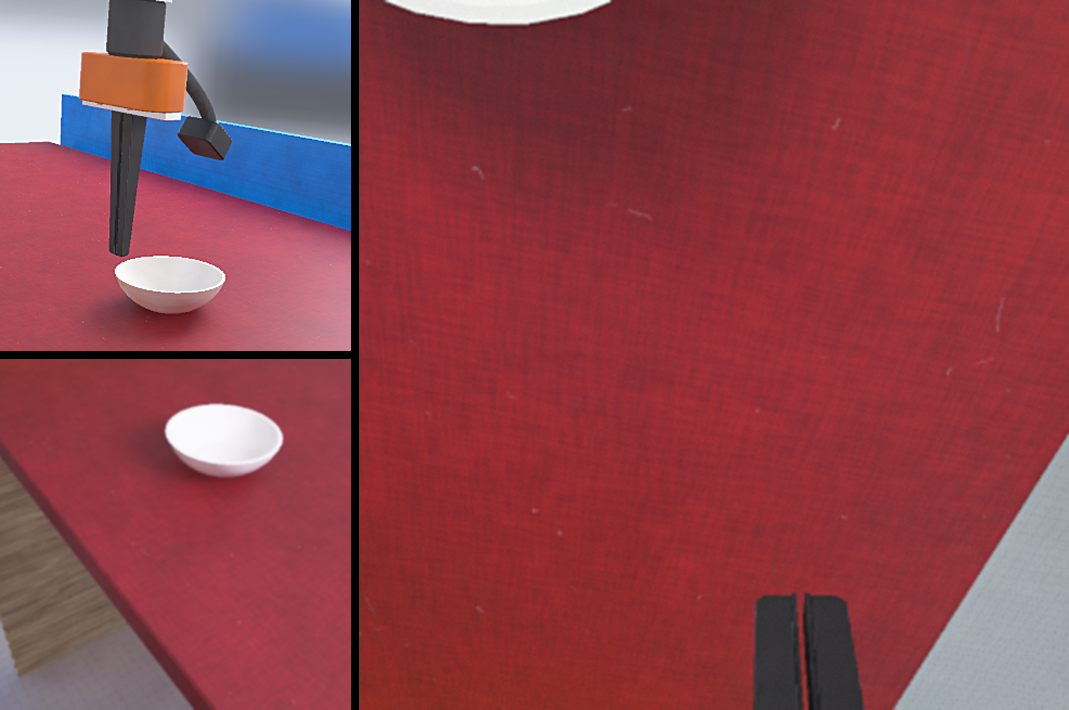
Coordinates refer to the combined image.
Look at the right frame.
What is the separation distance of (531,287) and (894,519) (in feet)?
0.489

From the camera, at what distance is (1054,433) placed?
0.754ft

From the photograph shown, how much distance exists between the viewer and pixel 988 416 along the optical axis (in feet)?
0.748

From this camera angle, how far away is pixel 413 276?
21.4 centimetres

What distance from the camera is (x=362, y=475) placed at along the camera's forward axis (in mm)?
264

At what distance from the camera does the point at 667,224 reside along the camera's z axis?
0.198 meters

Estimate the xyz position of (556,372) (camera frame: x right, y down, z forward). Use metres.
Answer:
(-0.050, 0.006, 0.231)

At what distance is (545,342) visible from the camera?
22.4 centimetres

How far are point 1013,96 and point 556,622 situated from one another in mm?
261

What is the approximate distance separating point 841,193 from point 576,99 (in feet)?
0.234

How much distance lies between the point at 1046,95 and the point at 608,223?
11.5cm

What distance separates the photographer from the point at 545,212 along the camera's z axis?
199mm

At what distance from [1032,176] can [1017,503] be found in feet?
0.397

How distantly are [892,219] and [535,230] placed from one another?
0.098 m

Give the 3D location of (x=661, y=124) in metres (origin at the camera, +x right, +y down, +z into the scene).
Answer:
(-0.013, -0.058, 0.182)

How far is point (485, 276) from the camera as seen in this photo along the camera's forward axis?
0.212 meters

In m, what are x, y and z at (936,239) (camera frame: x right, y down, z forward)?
(0.061, -0.031, 0.194)

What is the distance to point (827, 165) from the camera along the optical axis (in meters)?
0.185
